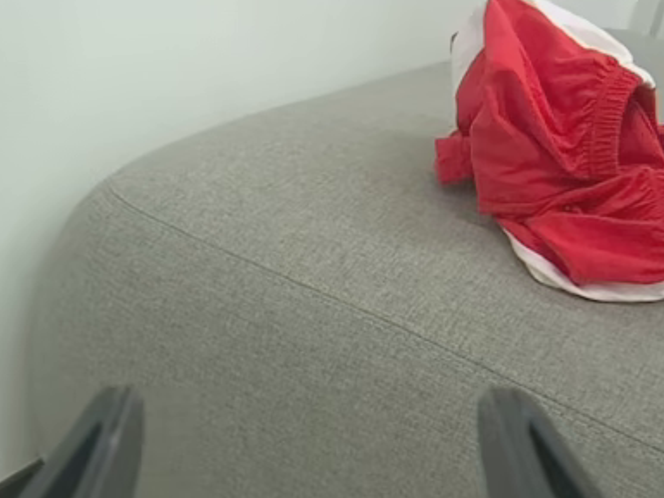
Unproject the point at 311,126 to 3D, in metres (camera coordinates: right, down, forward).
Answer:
(-0.014, -0.088, 0.629)

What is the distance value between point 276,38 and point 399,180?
27.2cm

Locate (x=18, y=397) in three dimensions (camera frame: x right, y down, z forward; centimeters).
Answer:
(-24.3, 11.5, 63.4)

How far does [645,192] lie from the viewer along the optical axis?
1.518 feet

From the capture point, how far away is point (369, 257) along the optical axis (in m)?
0.481

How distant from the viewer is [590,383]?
0.418 metres

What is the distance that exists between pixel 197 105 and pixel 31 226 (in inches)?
7.15

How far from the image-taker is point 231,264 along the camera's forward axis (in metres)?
0.487

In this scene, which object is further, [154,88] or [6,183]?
[154,88]

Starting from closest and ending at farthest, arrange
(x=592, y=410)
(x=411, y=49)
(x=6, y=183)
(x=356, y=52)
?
(x=592, y=410)
(x=6, y=183)
(x=356, y=52)
(x=411, y=49)

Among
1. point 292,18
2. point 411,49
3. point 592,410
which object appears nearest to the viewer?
point 592,410

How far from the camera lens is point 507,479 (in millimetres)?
95

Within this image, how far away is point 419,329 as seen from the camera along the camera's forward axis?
445 mm

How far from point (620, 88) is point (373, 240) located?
0.511 ft

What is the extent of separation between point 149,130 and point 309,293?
265mm

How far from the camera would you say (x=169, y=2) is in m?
0.639

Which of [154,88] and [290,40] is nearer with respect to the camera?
[154,88]

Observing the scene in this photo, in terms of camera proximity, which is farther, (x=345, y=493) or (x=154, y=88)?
(x=154, y=88)

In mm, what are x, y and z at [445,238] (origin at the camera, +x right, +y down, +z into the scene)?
(68, -5, 496)

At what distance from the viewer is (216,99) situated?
72.4cm

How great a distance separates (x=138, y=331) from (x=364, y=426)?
0.154 metres

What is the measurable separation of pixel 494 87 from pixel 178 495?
12.17 inches

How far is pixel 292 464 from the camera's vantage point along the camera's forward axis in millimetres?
466
